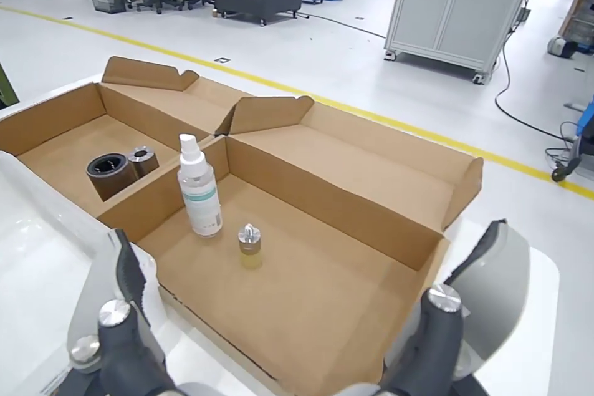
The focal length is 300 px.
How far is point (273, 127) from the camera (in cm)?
51.3
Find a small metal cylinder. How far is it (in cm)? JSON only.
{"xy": [144, 159], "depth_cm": 41.4}
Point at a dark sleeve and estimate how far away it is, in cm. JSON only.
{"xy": [106, 173], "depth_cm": 36.5}
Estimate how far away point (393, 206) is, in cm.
34.5
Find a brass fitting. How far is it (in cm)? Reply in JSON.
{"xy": [251, 248], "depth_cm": 34.3}
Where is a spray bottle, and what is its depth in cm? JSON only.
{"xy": [199, 191], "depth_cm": 33.5}
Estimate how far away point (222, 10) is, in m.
3.36
